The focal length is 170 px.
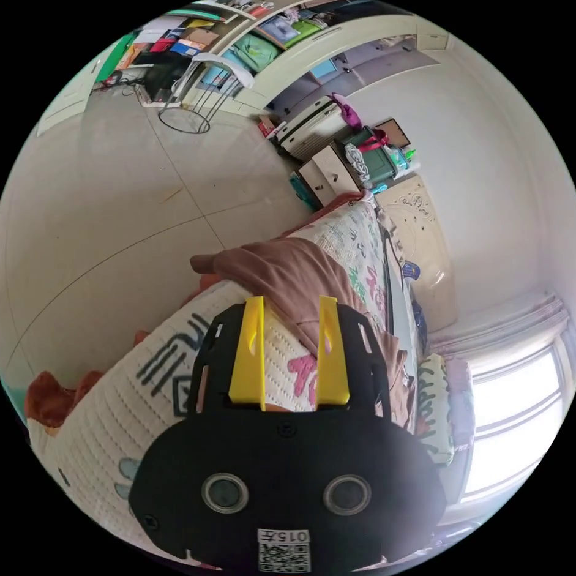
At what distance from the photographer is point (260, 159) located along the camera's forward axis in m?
1.28

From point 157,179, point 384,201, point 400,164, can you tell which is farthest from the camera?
point 384,201

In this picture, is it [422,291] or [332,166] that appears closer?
[332,166]

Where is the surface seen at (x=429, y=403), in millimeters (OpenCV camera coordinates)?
(1150, 927, 909)

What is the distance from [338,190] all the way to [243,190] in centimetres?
82.6

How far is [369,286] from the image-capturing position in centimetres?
58.0

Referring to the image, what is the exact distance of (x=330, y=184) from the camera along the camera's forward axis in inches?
53.04

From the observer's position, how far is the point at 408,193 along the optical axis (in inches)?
59.09

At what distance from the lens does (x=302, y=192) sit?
5.018 feet

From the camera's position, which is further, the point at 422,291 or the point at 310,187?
the point at 422,291

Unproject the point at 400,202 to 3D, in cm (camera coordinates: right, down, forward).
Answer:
(127.4, -98.4, 158.0)

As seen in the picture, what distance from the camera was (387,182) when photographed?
5.003 ft

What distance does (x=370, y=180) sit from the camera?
135.8 cm

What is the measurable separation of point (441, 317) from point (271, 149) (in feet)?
10.39

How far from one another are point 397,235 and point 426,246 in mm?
496

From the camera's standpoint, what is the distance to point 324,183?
1.40m

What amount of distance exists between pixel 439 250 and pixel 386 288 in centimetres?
172.5

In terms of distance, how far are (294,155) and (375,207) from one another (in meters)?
1.02

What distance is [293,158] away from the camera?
1.72 meters

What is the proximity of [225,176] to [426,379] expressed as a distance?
2270 millimetres

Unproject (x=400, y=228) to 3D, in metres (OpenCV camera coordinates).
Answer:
(1.318, -0.711, 1.706)

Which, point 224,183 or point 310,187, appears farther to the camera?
point 310,187

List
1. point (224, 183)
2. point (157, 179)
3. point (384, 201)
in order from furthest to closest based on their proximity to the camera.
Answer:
point (384, 201)
point (224, 183)
point (157, 179)
